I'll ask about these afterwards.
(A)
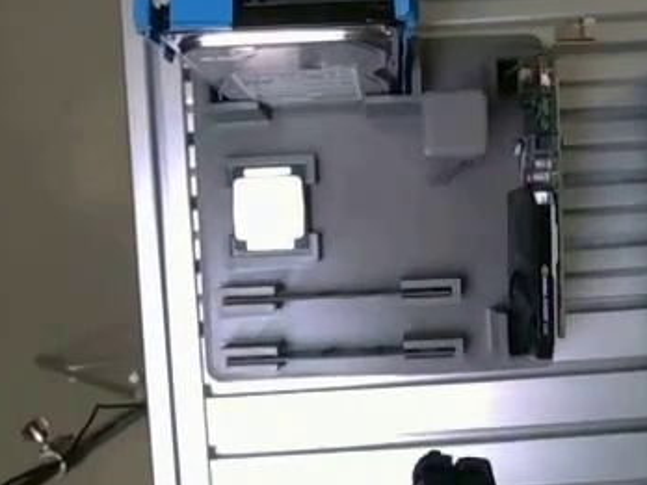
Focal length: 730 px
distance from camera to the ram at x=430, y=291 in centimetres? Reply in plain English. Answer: Looks like 42.4 cm.
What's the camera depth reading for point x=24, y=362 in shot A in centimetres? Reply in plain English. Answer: It's roughly 135.8 cm from the lens.
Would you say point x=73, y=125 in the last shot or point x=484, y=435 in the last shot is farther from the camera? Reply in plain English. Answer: Point x=73, y=125 in the last shot lies farther out.
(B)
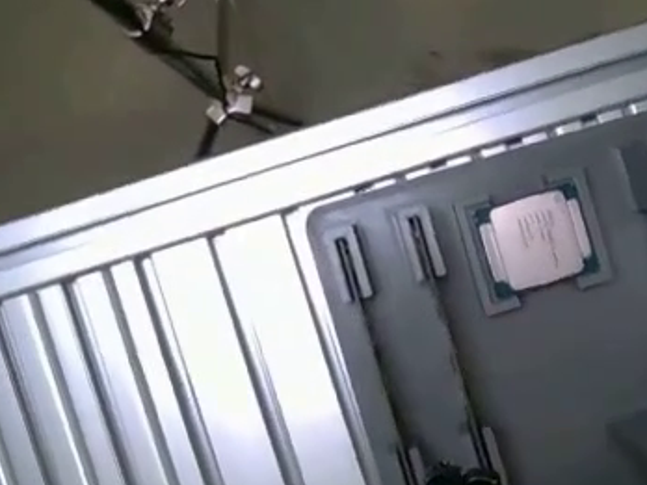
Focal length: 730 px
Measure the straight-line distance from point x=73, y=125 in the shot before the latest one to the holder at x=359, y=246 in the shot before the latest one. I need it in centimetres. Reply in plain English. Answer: It's about 104.4 cm.
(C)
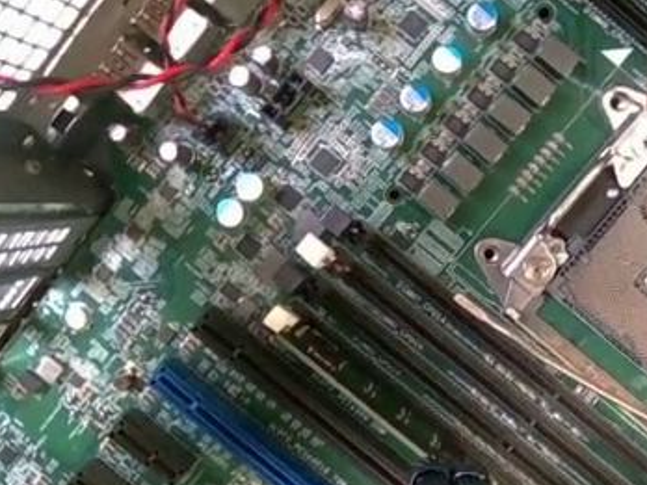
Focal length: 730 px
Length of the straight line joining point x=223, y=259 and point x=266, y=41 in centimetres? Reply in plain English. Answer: approx 6.4 cm
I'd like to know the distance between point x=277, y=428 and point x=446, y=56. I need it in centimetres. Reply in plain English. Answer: Looks like 11.8 cm.
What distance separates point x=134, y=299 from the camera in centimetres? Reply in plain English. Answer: That's 22.4 cm.
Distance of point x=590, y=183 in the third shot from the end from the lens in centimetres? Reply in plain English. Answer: About 44.5 cm from the camera.
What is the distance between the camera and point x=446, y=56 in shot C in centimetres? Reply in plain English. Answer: Somewhere near 19.8 cm.
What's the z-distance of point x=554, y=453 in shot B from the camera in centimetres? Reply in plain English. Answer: Its depth is about 34.9 cm.
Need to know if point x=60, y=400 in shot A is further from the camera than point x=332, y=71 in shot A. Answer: Yes
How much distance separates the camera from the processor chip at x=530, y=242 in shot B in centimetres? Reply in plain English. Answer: About 34.3 cm from the camera.
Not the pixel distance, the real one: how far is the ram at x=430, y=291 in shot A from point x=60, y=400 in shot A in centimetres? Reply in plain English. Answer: I get 109.4 cm.
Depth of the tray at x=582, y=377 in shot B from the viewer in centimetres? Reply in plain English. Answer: Estimated at 35.0 cm.
